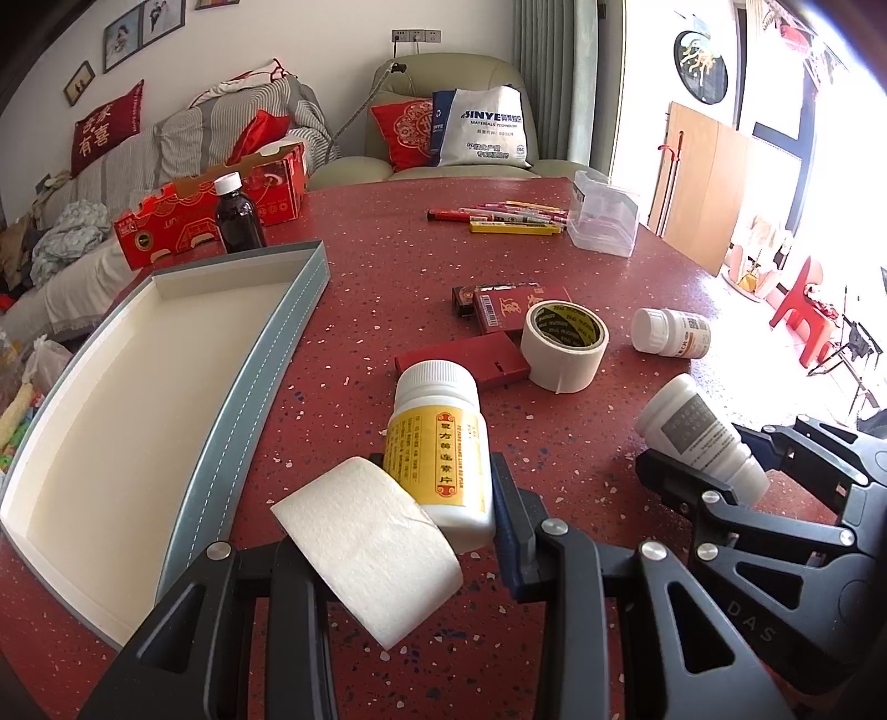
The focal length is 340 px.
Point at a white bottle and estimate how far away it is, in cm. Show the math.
Location: (436, 443)
Opposite edges: (383, 462), (488, 453)
Size in the image = √((488 - 383)² + (462 - 453)²) = 105 px
Real size ≈ 3.2 cm
Depth = focal length × real size / size in the image = 340 × 3.2 / 105 = 10.4 cm
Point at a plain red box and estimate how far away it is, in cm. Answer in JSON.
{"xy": [177, 218], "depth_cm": 32.7}
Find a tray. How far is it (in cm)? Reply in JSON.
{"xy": [217, 336], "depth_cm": 21.6}
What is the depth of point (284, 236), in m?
0.356
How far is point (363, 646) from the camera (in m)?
0.093
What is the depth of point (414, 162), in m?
1.073
